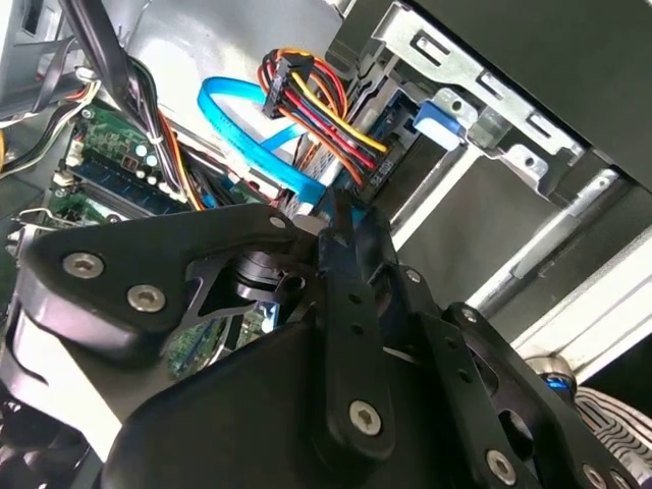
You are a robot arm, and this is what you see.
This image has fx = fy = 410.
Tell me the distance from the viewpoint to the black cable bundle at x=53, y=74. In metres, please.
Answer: 0.208 m
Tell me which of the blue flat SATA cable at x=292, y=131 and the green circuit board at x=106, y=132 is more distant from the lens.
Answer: the green circuit board
